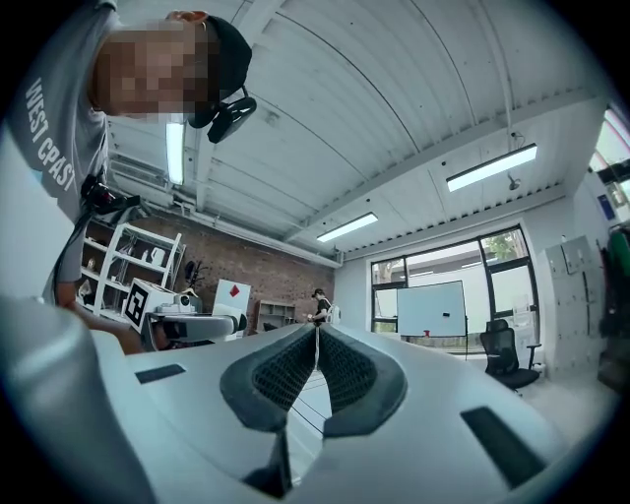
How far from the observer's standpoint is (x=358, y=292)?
3.77 m

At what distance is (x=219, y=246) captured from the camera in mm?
2677

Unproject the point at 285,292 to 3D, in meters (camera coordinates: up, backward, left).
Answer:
(-1.000, -3.421, 0.721)

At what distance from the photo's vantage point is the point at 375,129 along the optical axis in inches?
47.06

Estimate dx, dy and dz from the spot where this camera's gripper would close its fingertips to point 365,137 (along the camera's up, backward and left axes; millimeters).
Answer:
(1243, -1191, -523)

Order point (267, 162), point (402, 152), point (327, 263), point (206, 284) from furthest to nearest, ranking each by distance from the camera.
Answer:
point (327, 263) > point (206, 284) > point (267, 162) > point (402, 152)

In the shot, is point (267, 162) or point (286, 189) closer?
point (267, 162)

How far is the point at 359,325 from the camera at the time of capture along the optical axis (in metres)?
3.44

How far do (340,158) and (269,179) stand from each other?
1.04 meters

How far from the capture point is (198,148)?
55.25 inches

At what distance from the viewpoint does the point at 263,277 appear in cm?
315.3

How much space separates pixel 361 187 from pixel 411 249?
2.08 metres

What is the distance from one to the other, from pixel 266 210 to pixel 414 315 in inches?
131.21

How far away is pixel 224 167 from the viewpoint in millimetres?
1757

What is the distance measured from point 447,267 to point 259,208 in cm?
402.8

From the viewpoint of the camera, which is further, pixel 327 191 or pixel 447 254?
pixel 447 254

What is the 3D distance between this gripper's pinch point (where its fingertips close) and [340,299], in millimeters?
4333

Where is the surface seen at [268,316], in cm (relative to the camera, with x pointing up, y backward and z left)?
(-139.5, -292.8, 102.0)

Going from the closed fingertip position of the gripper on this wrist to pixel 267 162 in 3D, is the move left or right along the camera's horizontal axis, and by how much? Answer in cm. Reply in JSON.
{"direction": "left", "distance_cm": 62.6}

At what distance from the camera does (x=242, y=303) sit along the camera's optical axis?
86.54 inches

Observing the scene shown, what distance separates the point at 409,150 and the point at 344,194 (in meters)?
1.08

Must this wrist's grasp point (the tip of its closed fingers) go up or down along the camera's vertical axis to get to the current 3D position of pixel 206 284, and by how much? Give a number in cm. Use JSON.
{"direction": "down", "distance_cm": 58.2}

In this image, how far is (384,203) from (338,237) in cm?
148.1

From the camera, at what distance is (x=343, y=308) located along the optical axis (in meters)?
3.98

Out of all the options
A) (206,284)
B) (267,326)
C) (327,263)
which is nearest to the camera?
(267,326)

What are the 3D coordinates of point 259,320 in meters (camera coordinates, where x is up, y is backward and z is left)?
(-1.422, -2.768, 1.161)

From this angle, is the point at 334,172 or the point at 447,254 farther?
the point at 447,254
